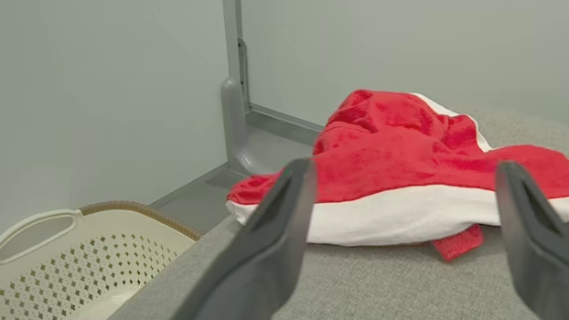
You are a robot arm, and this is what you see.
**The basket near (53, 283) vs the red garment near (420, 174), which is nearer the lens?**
red garment

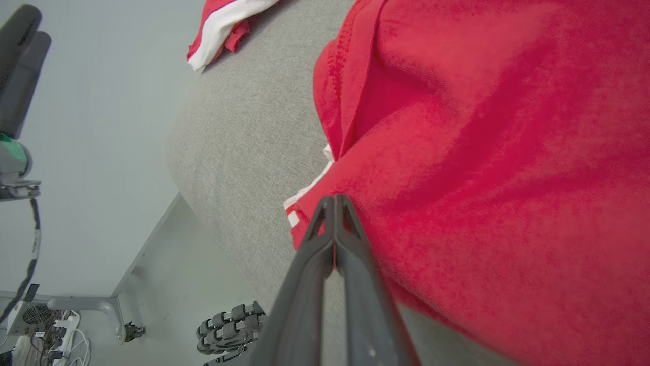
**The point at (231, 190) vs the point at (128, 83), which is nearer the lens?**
point at (231, 190)

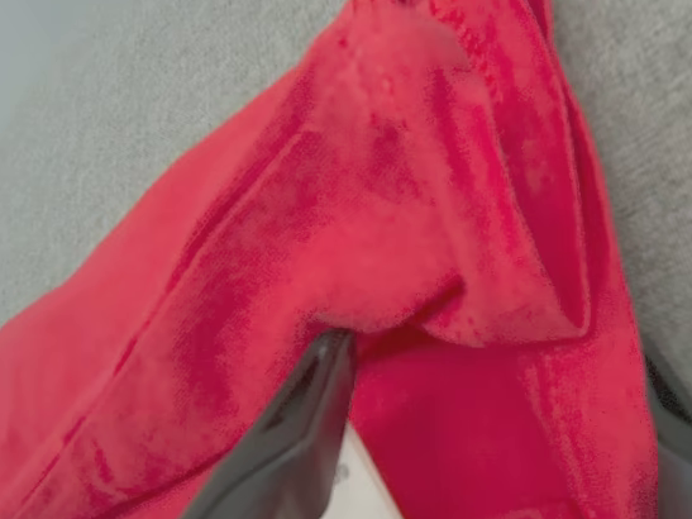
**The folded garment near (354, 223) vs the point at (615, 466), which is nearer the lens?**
point at (615, 466)

